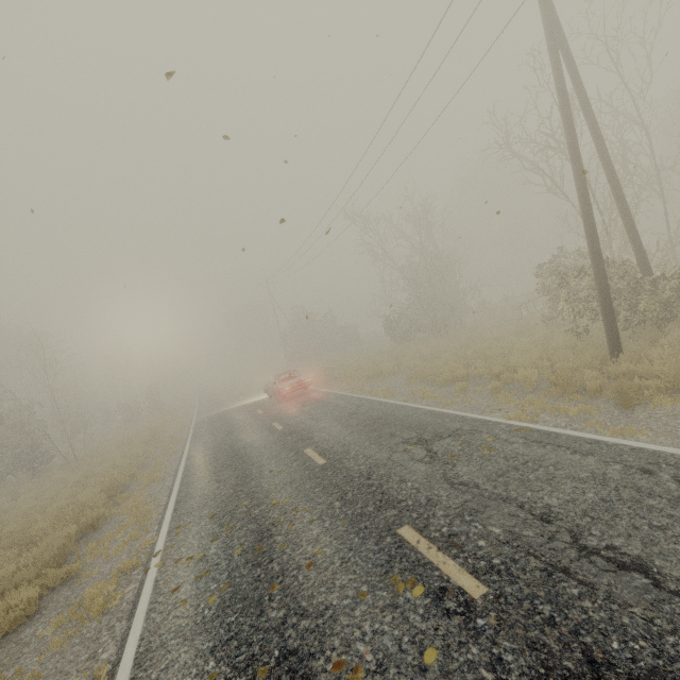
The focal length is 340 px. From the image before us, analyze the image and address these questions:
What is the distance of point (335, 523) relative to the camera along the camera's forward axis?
17.6 ft

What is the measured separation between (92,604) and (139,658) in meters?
2.18

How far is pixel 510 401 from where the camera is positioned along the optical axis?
8.77 m

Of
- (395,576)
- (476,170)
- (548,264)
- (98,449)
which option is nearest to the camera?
(395,576)

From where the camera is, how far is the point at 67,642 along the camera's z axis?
5.06 meters

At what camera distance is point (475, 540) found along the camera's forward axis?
4.06 meters

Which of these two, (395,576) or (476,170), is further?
(476,170)

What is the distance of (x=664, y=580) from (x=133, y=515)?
11.0 metres

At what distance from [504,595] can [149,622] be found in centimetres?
464

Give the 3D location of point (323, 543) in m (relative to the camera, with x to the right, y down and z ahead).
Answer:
(-0.24, 2.97, 4.96)

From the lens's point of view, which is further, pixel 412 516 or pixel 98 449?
pixel 98 449

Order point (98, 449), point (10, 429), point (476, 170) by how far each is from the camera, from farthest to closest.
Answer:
1. point (476, 170)
2. point (98, 449)
3. point (10, 429)

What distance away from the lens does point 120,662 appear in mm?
4148

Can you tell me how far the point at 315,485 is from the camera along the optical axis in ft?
22.9

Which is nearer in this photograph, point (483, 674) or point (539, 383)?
point (483, 674)

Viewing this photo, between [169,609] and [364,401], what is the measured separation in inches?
362

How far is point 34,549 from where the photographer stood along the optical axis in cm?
823

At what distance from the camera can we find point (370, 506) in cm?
551

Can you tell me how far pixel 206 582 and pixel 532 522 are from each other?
4.61 meters

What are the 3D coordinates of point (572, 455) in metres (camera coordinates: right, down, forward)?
(3.59, 1.78, 5.26)

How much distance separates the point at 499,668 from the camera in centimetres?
265

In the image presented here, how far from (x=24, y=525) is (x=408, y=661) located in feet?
43.5

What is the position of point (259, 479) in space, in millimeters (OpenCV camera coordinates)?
(-1956, 3406, 8289)
